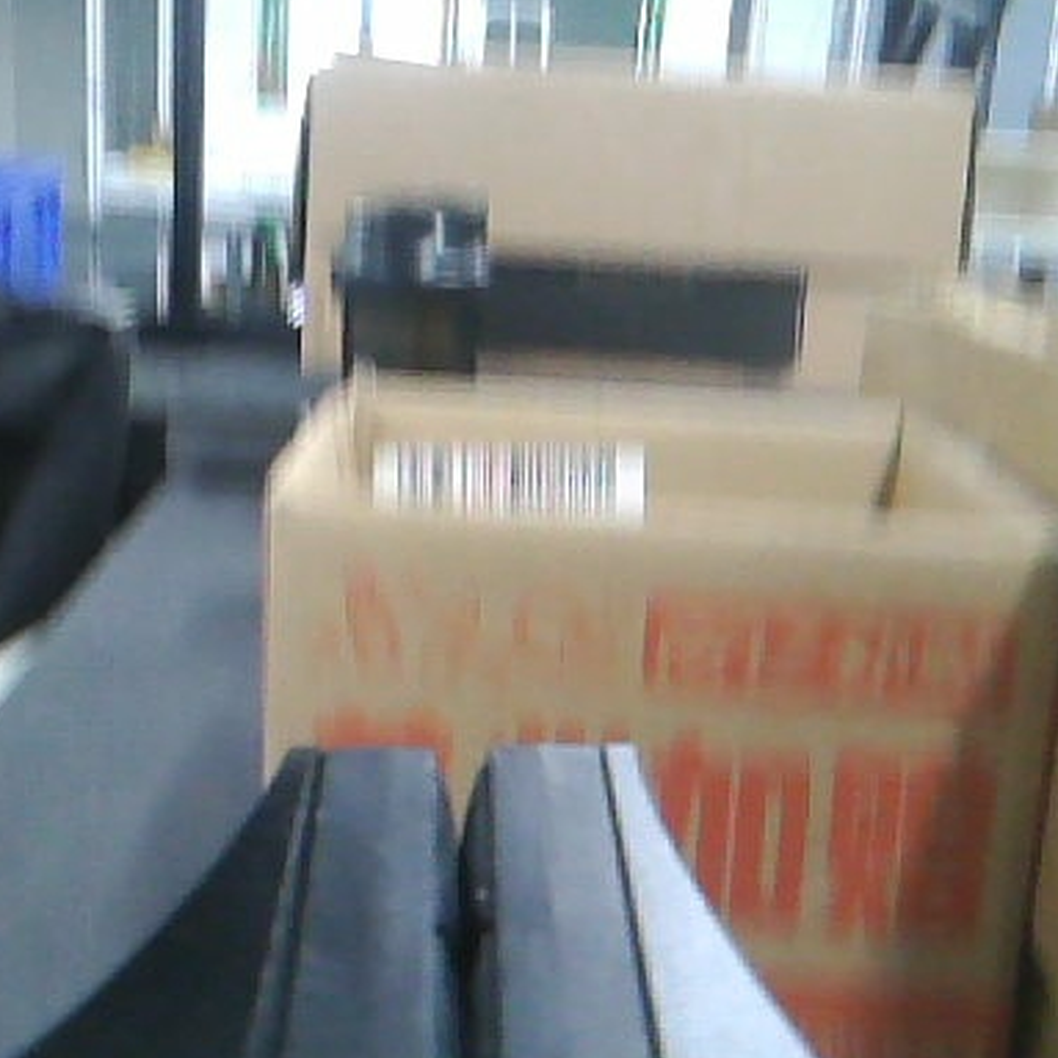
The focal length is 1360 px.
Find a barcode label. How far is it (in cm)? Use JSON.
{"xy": [451, 479], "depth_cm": 47.9}
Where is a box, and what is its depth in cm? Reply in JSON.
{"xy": [788, 592], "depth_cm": 33.7}
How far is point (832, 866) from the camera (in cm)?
35.1
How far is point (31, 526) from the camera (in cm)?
105.2
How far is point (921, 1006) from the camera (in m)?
0.357
